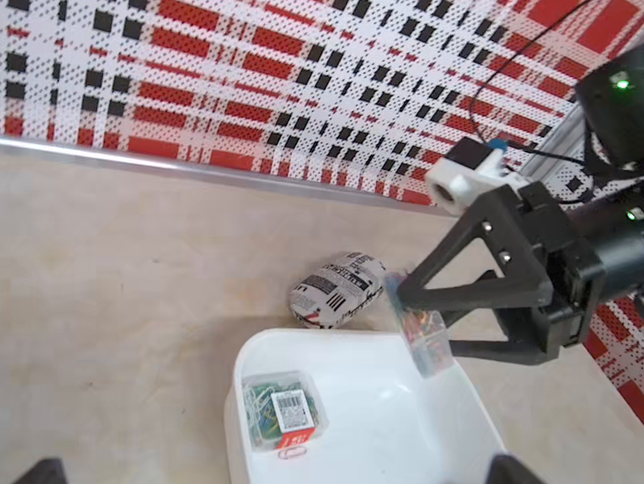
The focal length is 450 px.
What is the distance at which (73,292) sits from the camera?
384 millimetres

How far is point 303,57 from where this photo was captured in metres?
0.58

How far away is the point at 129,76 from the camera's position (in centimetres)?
50.9

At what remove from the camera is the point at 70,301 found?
1.236 ft

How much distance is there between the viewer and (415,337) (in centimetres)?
28.7

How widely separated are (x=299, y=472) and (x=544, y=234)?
0.846ft

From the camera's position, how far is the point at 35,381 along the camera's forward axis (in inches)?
12.71

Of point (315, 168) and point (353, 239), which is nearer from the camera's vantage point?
point (353, 239)

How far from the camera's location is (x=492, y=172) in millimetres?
340

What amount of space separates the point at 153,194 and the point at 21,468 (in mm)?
299

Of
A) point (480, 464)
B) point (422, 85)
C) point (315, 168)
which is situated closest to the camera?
point (480, 464)

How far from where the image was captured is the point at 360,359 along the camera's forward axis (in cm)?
45.4

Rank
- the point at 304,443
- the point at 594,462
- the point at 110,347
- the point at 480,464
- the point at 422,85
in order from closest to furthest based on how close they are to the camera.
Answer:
the point at 110,347 → the point at 304,443 → the point at 480,464 → the point at 594,462 → the point at 422,85

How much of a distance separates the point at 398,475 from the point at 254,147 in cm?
43.9

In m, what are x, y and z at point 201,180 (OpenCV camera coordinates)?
(-0.160, -0.076, 0.575)

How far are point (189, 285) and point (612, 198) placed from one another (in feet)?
1.17

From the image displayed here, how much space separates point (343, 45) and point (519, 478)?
571mm

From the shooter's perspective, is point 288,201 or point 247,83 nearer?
point 247,83

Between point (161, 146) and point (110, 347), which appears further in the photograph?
point (161, 146)

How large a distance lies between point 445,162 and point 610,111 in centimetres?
10.6

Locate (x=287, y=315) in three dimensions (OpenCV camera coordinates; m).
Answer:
(-0.040, 0.074, 0.494)

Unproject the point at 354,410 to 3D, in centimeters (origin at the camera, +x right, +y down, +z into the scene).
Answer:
(2.9, 15.3, 45.0)

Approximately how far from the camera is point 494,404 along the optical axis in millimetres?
553
